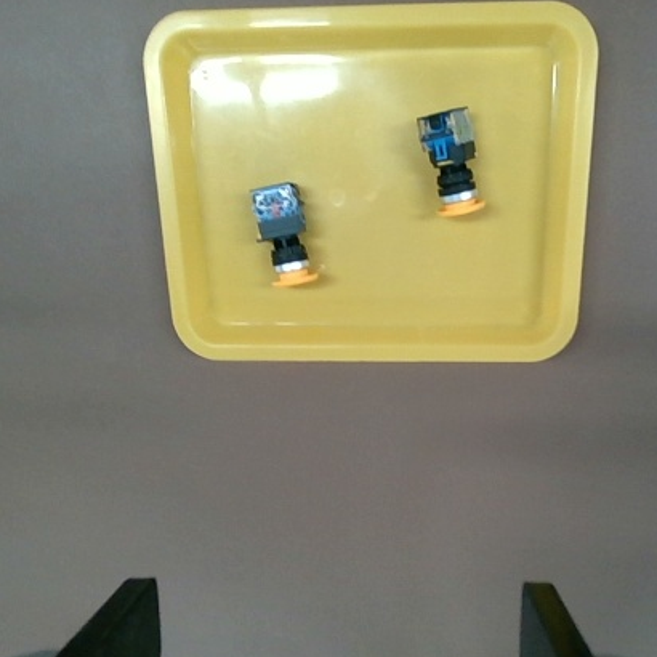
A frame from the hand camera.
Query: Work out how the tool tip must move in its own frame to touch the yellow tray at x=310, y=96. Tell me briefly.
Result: That's 46 millimetres left, 236 millimetres up and 352 millimetres forward.
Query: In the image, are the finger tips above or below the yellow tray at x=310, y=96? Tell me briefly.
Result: The finger tips appear below the yellow tray at x=310, y=96 in the image.
